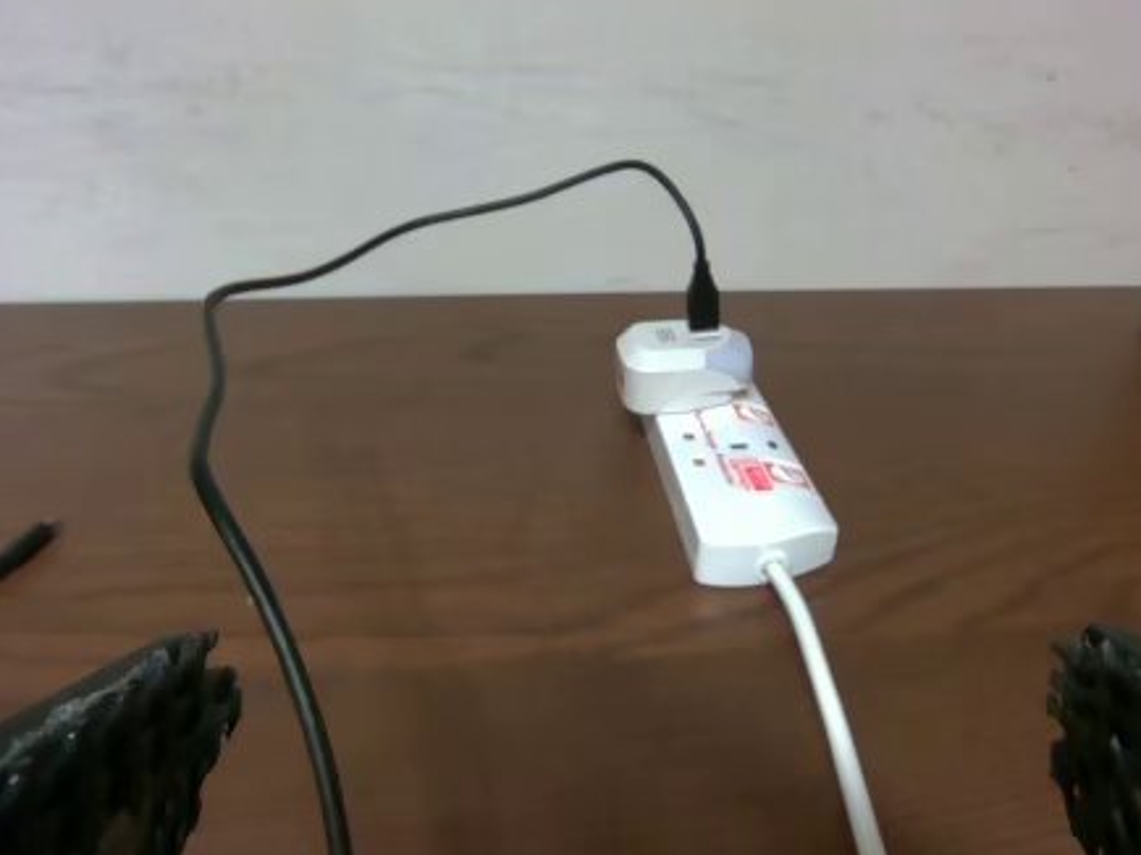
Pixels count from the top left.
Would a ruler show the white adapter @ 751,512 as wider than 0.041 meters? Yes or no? Yes
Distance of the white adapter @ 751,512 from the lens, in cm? Around 35.4 centimeters
